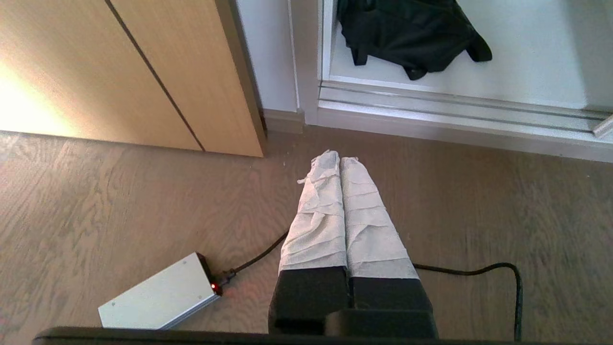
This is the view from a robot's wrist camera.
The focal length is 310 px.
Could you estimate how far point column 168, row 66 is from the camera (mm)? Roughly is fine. 501
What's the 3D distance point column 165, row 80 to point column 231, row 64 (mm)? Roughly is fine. 135
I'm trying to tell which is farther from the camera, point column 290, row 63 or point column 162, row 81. point column 290, row 63
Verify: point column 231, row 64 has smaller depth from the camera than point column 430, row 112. yep
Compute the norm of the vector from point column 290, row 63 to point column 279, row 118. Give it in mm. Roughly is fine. 172
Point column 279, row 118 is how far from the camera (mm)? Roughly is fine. 769
